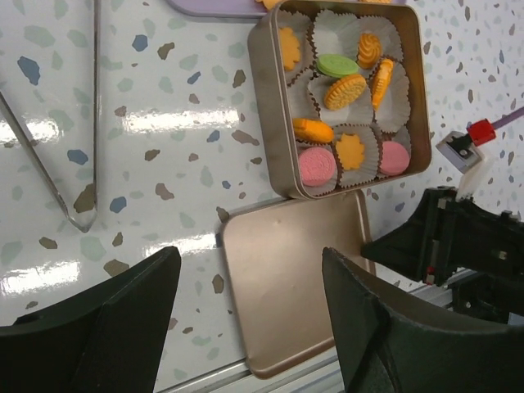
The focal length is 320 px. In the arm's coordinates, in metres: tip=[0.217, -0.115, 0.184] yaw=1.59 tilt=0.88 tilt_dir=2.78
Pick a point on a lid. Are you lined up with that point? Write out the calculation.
Lid: at (275, 243)
Spot straight below the gripper: (181, 216)
Gap right in the image ≈ 0.102 m
Gap up in the image ≈ -0.034 m
Image right, in the arm's axes = (cos(yaw), sin(yaw)) = (cos(1.59), sin(1.59)) = (-0.019, 1.000)
Image up, in the arm's axes = (-sin(yaw), cos(yaw)) = (-1.000, -0.019)
Move = gap right × image right + gap up × image up = 0.102 × (-0.019, 1.000) + (-0.034) × (-1.000, -0.019) = (0.032, 0.103) m
Goal = tip + move = (0.217, -0.115) + (0.032, 0.103) = (0.249, -0.012) m
Distance to move = √(0.032² + 0.103²) = 0.108 m
Lined up (within 0.02 m)? 0.108 ≥ 0.02, so no
